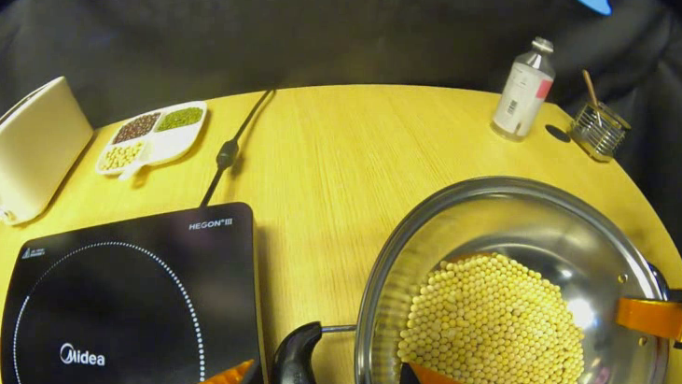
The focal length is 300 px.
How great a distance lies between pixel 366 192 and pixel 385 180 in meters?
0.029

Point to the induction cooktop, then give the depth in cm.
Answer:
[129, 315], 14.3 cm

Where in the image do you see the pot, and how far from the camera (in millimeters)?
(511, 324), 181 millimeters

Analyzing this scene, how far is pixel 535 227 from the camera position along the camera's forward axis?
21.1 centimetres

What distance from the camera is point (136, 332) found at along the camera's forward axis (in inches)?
5.34

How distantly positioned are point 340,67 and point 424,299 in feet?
1.375

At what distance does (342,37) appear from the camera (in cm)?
40.9

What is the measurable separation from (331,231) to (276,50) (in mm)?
335

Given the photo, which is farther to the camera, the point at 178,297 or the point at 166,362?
the point at 178,297

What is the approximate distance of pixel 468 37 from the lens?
413 millimetres

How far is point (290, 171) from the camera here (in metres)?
0.315

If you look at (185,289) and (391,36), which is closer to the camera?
(185,289)

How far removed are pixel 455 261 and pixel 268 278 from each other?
0.151m

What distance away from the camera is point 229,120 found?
38.7cm

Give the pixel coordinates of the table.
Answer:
(315,156)

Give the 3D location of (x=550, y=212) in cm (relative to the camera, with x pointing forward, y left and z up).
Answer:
(20.1, -17.2, -1.0)

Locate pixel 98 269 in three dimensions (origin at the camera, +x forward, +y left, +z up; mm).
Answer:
(167, 189, -56)

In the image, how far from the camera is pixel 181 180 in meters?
0.304

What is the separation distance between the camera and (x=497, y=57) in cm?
44.6

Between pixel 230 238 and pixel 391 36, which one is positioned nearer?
pixel 230 238
